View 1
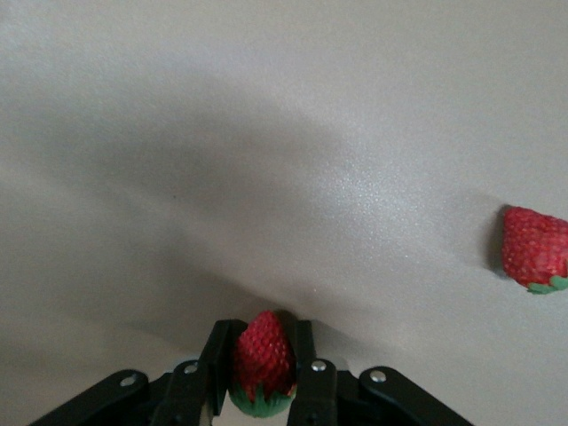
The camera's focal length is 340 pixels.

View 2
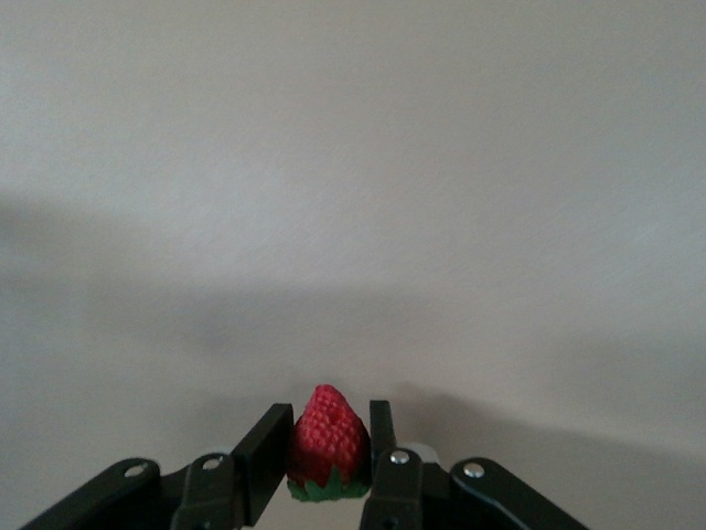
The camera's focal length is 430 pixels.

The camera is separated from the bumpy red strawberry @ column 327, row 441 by 0.129 m.
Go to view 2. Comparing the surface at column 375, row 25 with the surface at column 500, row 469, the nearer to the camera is the surface at column 500, row 469.
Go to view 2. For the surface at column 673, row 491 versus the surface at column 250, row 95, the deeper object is the surface at column 250, row 95.
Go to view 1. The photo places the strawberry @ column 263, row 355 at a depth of 0.131 m.
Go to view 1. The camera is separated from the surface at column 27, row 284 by 0.150 m.
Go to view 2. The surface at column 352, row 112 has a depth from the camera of 0.209 m.
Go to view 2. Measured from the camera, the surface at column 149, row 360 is 0.241 m away.
